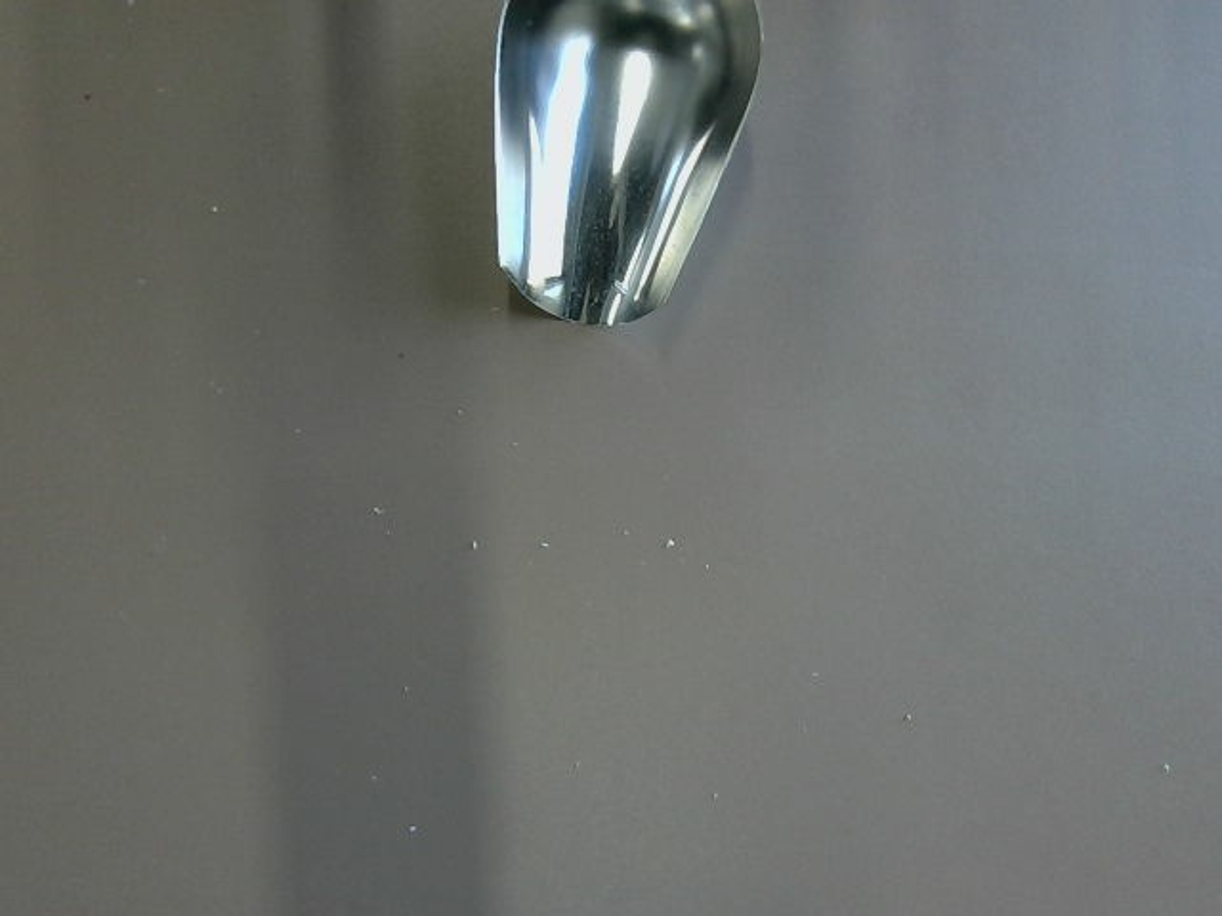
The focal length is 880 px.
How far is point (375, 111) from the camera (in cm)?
36.3
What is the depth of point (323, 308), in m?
0.364
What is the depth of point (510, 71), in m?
0.328
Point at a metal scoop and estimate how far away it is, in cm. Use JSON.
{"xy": [621, 94], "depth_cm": 33.9}
